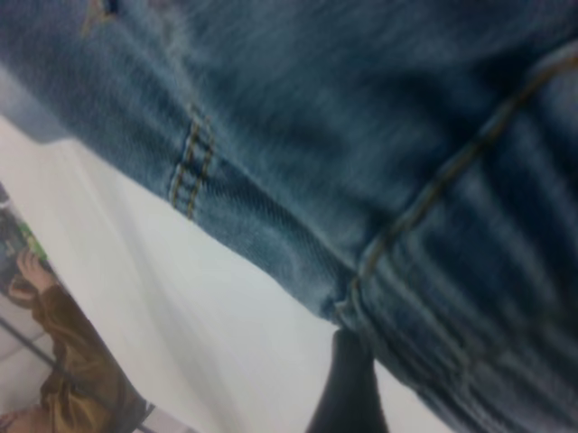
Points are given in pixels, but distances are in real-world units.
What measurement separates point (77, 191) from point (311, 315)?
0.293 metres

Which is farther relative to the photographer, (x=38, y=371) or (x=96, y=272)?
(x=38, y=371)

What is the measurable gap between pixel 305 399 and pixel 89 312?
542 millimetres

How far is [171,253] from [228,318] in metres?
0.060

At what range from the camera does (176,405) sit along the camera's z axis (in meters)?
0.645

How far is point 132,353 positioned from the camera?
69.4 centimetres

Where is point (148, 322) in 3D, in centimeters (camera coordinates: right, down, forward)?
(-13.0, 9.6, 52.5)

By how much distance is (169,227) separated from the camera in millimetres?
344

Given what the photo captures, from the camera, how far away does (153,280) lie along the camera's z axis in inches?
17.07

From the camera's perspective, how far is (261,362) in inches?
13.56

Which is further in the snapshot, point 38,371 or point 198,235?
point 38,371

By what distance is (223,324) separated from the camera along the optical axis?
36.2 centimetres

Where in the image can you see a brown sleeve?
[77, 379]

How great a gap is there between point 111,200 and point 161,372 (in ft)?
0.888

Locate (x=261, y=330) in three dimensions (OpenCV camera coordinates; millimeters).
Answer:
(-13, 63, 317)

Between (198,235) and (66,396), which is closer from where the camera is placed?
(198,235)

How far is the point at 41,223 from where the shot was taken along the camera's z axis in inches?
27.12

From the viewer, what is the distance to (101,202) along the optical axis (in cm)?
43.1
